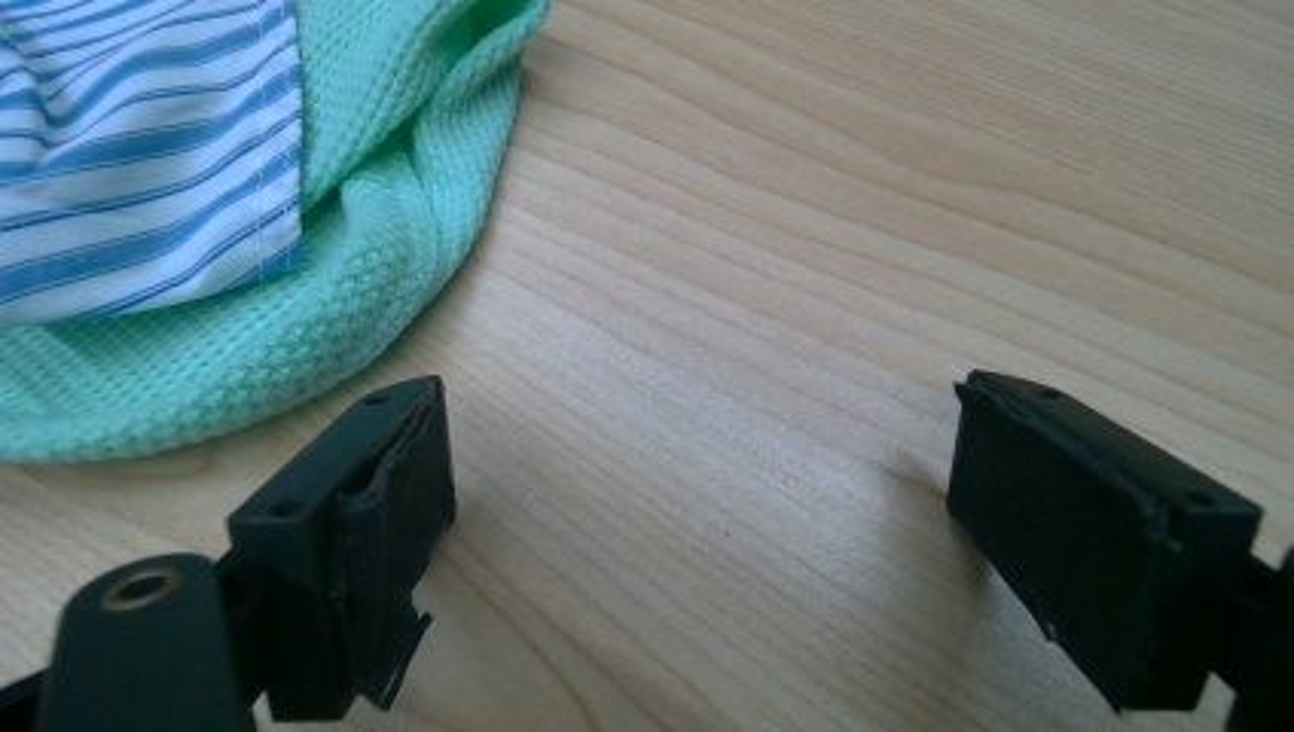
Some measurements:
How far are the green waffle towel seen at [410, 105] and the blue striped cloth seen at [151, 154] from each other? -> About 4.5cm apart.
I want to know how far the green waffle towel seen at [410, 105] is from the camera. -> 12.7cm or so.
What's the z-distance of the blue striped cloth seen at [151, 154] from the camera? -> The depth is 11.5cm.
